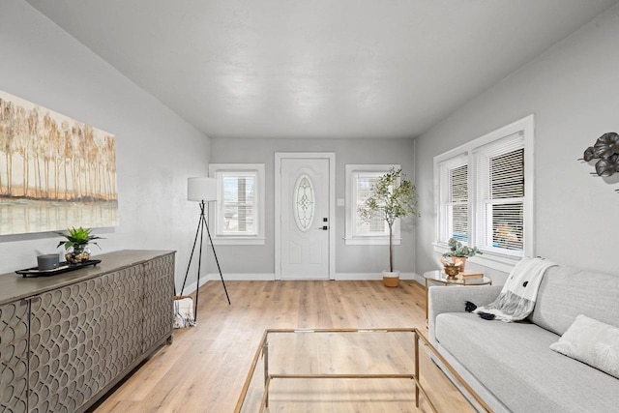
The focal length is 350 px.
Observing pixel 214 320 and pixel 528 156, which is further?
pixel 214 320

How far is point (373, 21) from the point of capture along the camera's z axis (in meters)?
2.38

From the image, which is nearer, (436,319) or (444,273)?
(436,319)

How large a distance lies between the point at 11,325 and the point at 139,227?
7.13 ft

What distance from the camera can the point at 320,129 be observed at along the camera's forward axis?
5.46 m

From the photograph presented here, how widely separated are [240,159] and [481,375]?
5000 mm

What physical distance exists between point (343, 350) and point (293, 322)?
0.92 meters

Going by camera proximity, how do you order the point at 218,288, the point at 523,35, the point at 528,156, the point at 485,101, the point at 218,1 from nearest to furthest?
the point at 218,1 → the point at 523,35 → the point at 528,156 → the point at 485,101 → the point at 218,288

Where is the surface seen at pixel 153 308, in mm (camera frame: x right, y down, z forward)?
(-1305, 848, 2943)

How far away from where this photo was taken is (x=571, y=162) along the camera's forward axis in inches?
102

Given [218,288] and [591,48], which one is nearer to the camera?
[591,48]

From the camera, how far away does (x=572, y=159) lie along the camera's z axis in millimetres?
2590

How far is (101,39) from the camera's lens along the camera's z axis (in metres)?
2.62

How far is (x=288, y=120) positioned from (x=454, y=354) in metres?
3.58

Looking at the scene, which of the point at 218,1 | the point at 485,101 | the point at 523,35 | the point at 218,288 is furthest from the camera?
the point at 218,288

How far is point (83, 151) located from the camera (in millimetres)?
2699

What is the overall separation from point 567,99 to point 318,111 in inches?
104

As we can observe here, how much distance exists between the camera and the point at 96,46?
2.76 metres

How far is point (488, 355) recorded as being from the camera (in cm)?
200

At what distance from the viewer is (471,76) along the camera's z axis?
11.0 feet

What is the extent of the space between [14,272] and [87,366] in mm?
708

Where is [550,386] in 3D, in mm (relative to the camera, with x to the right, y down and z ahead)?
(1088, 811, 1589)

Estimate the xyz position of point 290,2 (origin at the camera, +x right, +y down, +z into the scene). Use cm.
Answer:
(-12, -125, 215)
